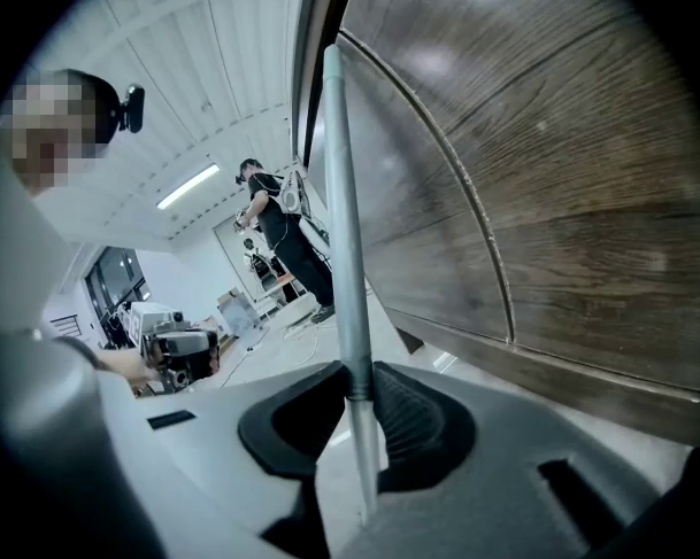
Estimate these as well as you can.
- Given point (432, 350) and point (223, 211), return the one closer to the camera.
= point (432, 350)
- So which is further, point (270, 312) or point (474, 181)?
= point (270, 312)
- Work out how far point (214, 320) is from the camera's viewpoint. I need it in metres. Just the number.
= 3.550
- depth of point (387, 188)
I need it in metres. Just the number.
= 0.233
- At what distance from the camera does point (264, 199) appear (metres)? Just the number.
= 1.189
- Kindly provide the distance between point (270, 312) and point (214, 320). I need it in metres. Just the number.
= 1.412
